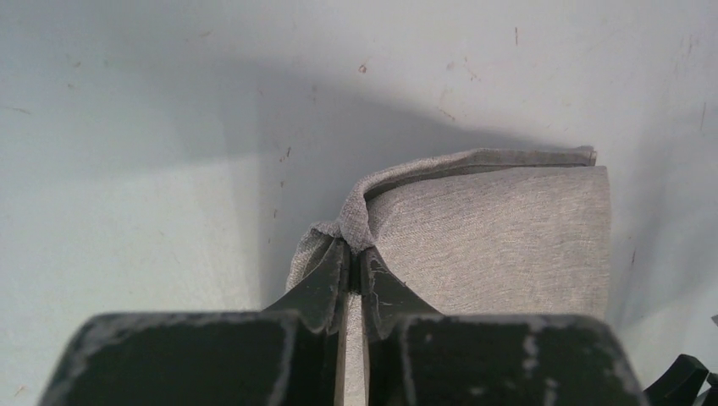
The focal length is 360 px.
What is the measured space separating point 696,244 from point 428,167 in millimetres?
370

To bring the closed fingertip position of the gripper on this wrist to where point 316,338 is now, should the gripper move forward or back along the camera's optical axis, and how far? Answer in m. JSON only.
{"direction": "back", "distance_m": 0.107}

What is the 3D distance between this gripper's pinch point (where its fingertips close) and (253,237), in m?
0.063

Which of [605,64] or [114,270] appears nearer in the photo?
[114,270]

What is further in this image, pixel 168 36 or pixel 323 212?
pixel 323 212

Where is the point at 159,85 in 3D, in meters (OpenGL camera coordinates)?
(-0.084, 0.050, -0.151)

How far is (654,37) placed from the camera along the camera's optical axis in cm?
27.1

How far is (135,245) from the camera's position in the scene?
0.532 ft

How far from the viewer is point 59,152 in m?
0.143

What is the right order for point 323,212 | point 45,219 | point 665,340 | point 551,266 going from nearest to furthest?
point 45,219 → point 323,212 → point 551,266 → point 665,340

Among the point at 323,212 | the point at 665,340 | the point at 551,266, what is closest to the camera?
the point at 323,212

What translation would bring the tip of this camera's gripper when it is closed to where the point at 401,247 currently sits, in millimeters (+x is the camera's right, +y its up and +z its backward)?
(23, -4, -39)

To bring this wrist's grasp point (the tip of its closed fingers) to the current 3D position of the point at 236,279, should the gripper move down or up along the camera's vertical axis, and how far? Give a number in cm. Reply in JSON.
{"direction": "down", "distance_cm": 2.1}

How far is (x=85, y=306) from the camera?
16.0 cm

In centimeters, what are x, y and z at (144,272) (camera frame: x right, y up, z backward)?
(-10.0, -3.1, -16.6)

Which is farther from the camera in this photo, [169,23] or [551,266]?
[551,266]

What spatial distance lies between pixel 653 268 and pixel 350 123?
353mm

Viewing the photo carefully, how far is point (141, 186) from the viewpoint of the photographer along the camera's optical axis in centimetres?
15.7

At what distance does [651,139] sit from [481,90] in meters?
0.191

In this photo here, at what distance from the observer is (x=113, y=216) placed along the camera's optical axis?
156 millimetres

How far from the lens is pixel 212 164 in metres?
0.167

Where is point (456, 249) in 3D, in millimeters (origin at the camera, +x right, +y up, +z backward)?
(55, -26, -208)

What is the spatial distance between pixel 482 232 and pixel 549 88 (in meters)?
0.112

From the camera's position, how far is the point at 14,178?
0.139 m

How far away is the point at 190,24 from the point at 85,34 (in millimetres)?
38

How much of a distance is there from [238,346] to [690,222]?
0.477 meters

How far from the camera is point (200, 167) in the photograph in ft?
0.542
